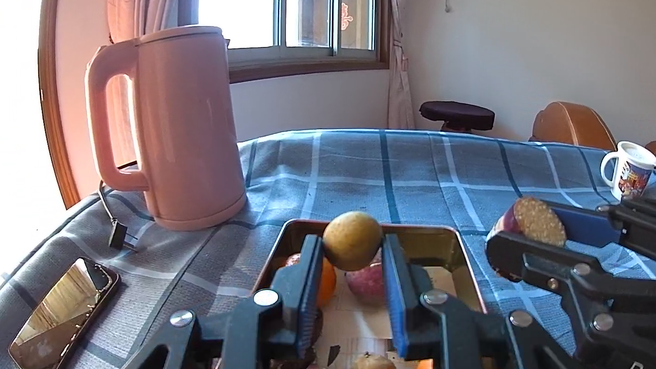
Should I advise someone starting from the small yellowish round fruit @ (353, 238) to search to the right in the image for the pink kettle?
no
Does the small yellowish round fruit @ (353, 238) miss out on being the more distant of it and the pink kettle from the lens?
yes
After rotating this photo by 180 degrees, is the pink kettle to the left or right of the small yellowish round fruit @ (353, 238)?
right
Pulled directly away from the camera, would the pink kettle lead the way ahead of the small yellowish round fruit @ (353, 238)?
yes
